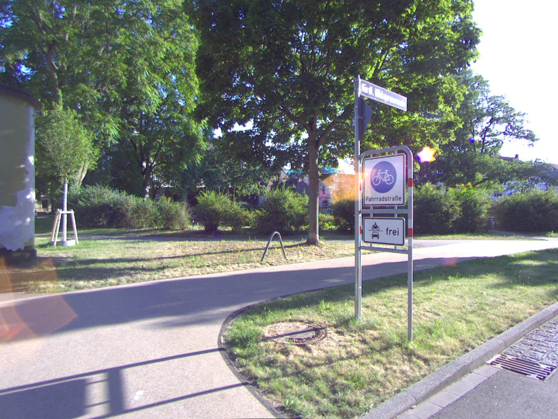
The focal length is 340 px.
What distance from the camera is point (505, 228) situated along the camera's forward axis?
21076 mm

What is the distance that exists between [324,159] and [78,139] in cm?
970

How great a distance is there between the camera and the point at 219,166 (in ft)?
162

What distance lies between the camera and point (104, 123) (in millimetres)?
20520

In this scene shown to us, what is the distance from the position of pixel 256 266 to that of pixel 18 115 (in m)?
6.86

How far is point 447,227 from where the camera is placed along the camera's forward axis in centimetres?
1931

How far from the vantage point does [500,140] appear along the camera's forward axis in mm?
54553

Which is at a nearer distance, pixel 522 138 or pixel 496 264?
pixel 496 264

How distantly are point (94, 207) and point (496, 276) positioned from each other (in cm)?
2113

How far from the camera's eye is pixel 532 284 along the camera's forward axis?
6855mm

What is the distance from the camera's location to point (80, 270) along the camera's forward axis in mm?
7098

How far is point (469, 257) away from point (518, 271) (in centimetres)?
150

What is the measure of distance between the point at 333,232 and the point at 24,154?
42.0 feet

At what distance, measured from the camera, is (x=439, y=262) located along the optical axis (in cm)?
861

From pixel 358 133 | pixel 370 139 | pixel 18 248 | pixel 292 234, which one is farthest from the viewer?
pixel 292 234

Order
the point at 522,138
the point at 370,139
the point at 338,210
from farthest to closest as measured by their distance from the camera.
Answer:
the point at 522,138 → the point at 338,210 → the point at 370,139

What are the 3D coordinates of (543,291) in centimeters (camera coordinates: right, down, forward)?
(484, 143, 641)

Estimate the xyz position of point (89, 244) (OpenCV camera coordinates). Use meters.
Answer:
(-7.02, 1.24, 12.52)

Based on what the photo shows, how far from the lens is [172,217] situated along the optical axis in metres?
18.6

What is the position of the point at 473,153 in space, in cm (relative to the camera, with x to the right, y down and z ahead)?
(2808, -782, 5039)

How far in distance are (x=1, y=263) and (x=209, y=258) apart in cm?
483

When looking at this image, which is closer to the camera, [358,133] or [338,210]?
[358,133]

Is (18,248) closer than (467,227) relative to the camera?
Yes
